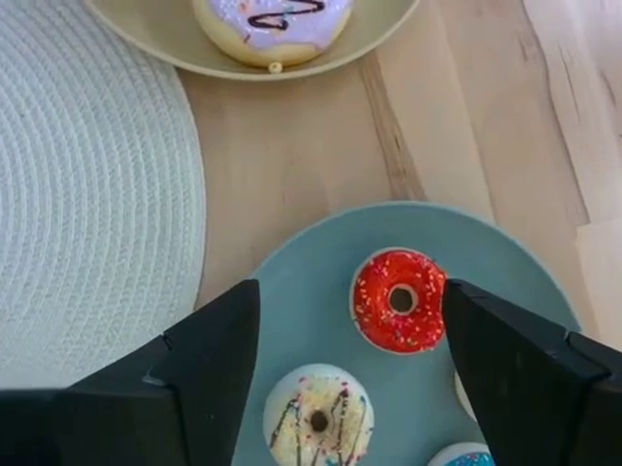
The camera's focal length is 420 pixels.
(1) Guess how far the red sprinkled mini donut located at (401,300) is from the lens. Round it. Write numbers in words.
Solution: nineteen centimetres
(2) Guess how far the smooth teal plate located at (311,291) is from the lens. Round it. Write numbers in words.
Solution: twenty centimetres
(3) Guess how far the surface at (93,74) is from the lens. Round it. Write numbers in words.
Solution: twenty-one centimetres
(4) Guess how far the surface at (8,110) is from the lens. Round it. Write numbers in words.
Solution: twenty centimetres
(5) Guess how far the surface at (393,197) is from the lens. Round it. Write numbers in words.
Solution: twenty-two centimetres
(6) Guess how far the surface at (73,104) is from the lens. Round it. Write numbers in words.
Solution: twenty-one centimetres
